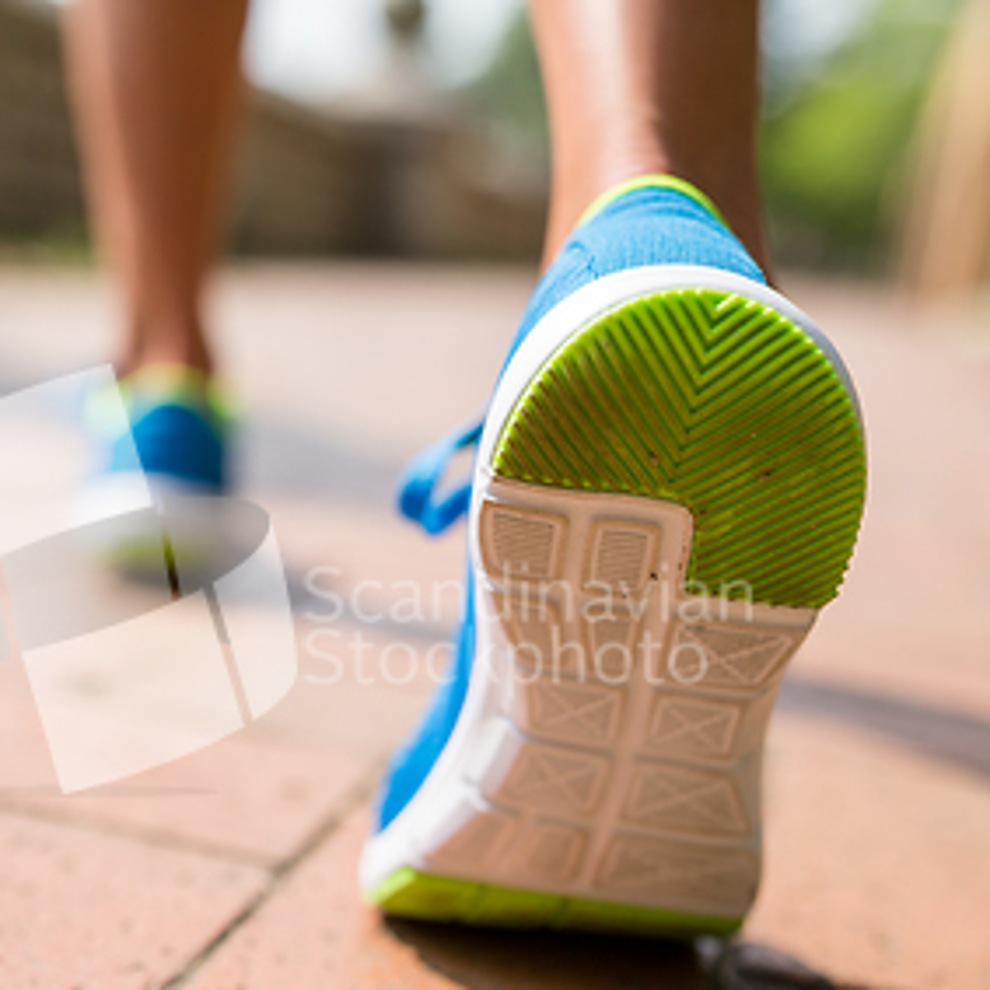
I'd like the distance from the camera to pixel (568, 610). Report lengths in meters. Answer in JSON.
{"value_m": 0.548}
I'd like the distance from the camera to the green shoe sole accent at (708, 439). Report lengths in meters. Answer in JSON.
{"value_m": 0.526}
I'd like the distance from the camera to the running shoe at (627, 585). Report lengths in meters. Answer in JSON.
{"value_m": 0.545}
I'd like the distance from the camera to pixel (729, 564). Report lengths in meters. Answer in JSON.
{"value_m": 0.540}
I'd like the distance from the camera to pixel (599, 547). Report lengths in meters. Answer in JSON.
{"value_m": 0.540}
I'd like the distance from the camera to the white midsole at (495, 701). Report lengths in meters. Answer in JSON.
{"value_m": 0.578}
